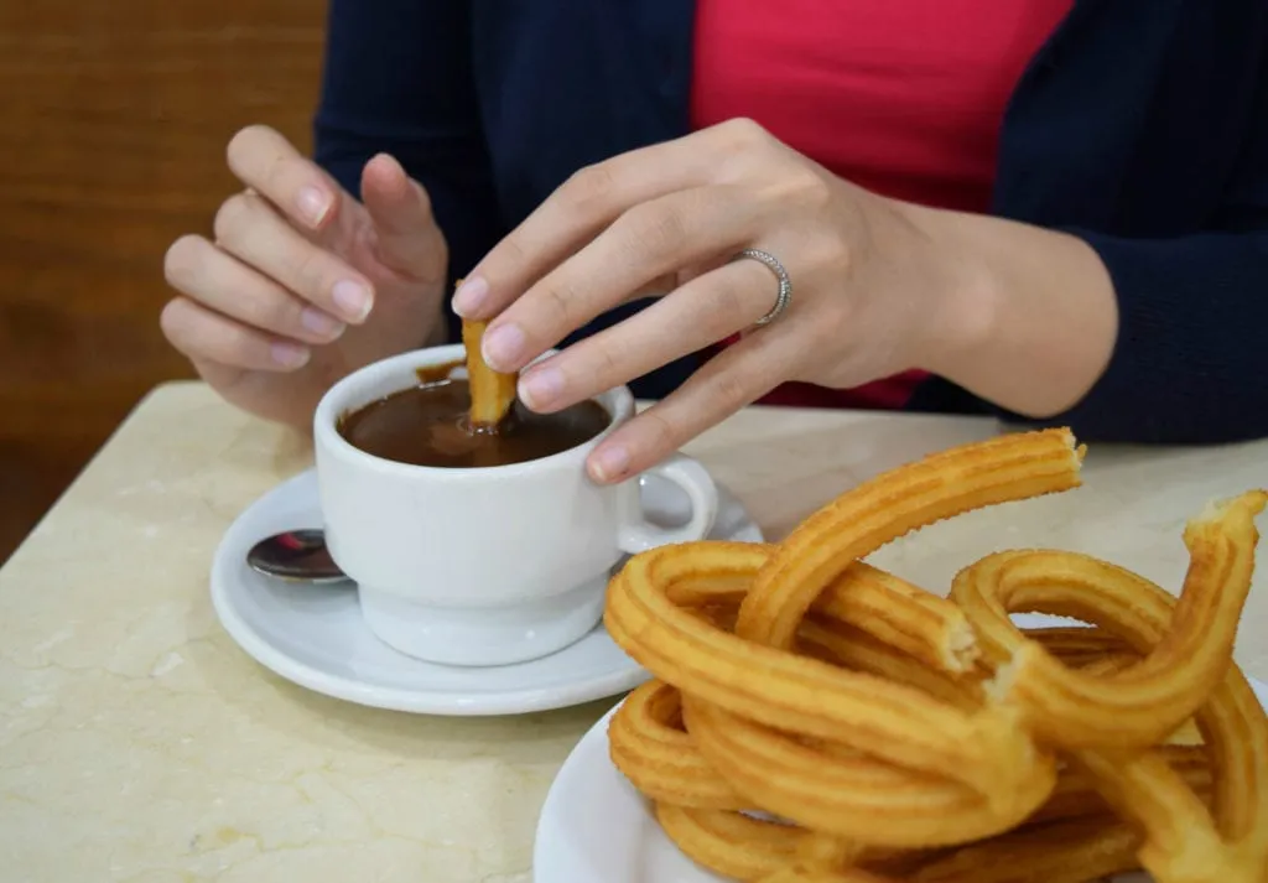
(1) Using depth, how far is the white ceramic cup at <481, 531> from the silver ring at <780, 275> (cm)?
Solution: 12.0 centimeters.
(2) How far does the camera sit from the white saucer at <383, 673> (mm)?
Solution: 494 millimeters.
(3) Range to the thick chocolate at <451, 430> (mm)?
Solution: 519 millimeters.
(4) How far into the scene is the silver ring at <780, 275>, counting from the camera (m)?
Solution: 0.527 meters.
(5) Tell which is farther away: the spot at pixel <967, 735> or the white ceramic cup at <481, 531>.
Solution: The white ceramic cup at <481, 531>.
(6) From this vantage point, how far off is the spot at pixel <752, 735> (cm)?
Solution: 39.6 centimeters.
